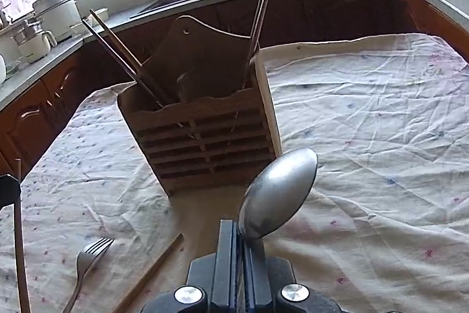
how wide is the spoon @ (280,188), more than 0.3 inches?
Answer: Yes
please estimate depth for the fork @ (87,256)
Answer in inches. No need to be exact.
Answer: 13 inches
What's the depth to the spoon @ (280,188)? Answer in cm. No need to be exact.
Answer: 11 centimeters
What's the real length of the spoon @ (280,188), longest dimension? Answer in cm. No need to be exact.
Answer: 4 centimeters
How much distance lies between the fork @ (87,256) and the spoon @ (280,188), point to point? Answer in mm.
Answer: 298 millimeters
